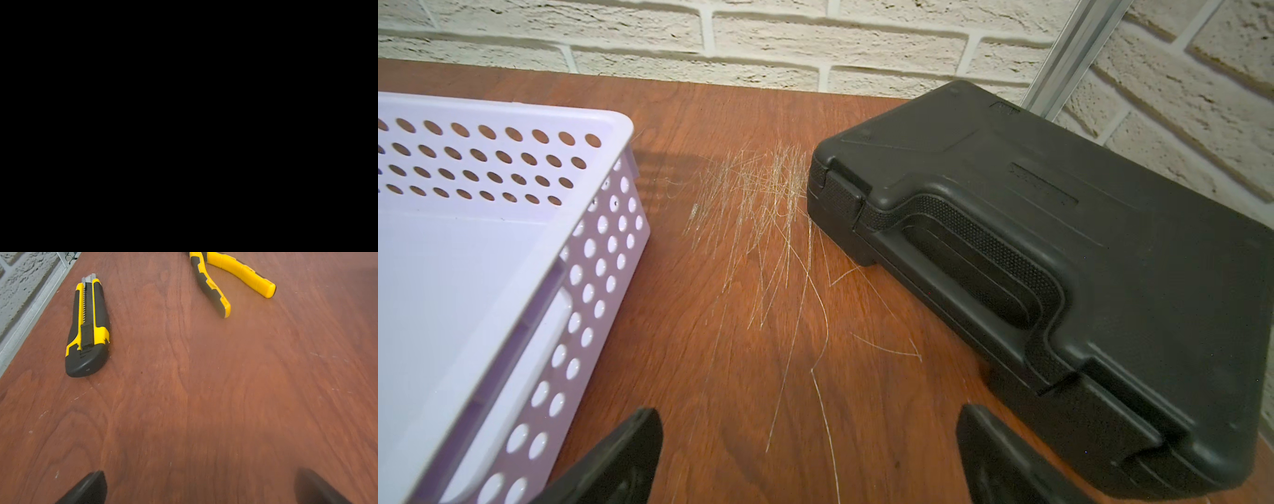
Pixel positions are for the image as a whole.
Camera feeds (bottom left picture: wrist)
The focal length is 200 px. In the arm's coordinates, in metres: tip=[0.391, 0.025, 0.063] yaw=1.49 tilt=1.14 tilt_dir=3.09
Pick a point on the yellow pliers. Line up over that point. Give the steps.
Yellow pliers: at (243, 273)
Going straight down, the gripper lands at: (208, 492)
Gap right in the image ~ 0.050 m
Gap up in the image ~ 0.218 m
Image right, in the arm's axes = (cos(yaw), sin(yaw)) = (cos(1.49), sin(1.49)) = (0.081, 0.997)
Image up, in the arm's axes = (-sin(yaw), cos(yaw)) = (-0.997, 0.081)
Move = gap right * image right + gap up * image up = 0.050 * (0.081, 0.997) + 0.218 * (-0.997, 0.081) = (-0.213, 0.068) m
Target = tip + move = (0.391, 0.025) + (-0.213, 0.068) = (0.178, 0.093) m
Length of the move = sqrt((-0.213)**2 + 0.068**2) = 0.224 m
Lined up already (within 0.02 m)? 0.224 >= 0.02, so no
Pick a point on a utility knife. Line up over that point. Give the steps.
Utility knife: at (89, 328)
Going straight down, the gripper lands at: (208, 492)
Gap right in the image ~ -0.117 m
Gap up in the image ~ 0.133 m
Image right, in the arm's axes = (cos(yaw), sin(yaw)) = (cos(1.49), sin(1.49)) = (0.081, 0.997)
Image up, in the arm's axes = (-sin(yaw), cos(yaw)) = (-0.997, 0.081)
Move = gap right * image right + gap up * image up = -0.117 * (0.081, 0.997) + 0.133 * (-0.997, 0.081) = (-0.142, -0.106) m
Target = tip + move = (0.391, 0.025) + (-0.142, -0.106) = (0.249, -0.081) m
Length of the move = sqrt((-0.142)**2 + (-0.106)**2) = 0.177 m
Lined up already (within 0.02 m)? 0.177 >= 0.02, so no
